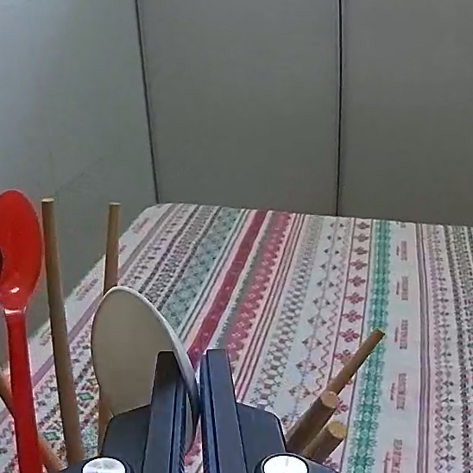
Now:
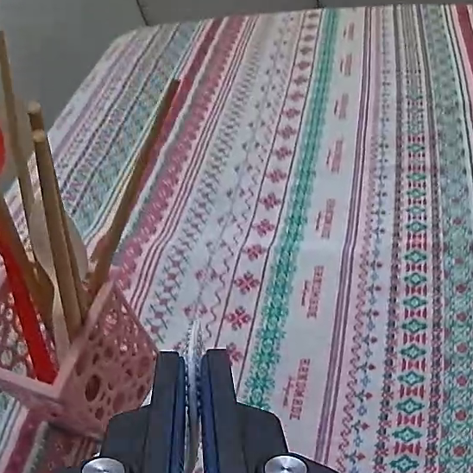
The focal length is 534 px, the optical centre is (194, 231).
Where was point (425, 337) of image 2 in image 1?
out of view
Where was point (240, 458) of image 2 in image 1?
on the gripper
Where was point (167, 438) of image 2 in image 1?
on the gripper
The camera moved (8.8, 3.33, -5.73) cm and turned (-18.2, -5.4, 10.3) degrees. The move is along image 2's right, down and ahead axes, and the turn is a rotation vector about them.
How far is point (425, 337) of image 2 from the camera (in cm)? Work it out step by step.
Same point in image 1: out of view, so can't triangulate
Depth by eye ≈ 30.9 cm
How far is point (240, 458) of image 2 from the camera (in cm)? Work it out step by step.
Same point in image 1: it moves with the camera, so can't triangulate
Depth by eye ≈ 8.8 cm
